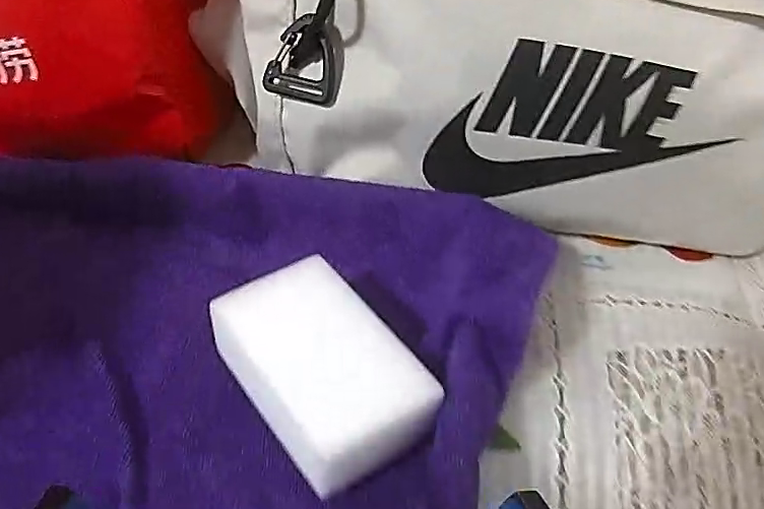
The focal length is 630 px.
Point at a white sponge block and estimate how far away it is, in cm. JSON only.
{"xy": [327, 369], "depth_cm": 21.1}
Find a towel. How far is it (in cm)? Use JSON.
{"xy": [177, 453], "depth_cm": 23.9}
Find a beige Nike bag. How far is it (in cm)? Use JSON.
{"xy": [566, 26], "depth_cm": 20.8}
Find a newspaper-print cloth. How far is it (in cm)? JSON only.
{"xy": [706, 392], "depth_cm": 23.0}
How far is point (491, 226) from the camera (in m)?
0.247
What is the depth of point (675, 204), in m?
0.246
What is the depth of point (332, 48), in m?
0.242
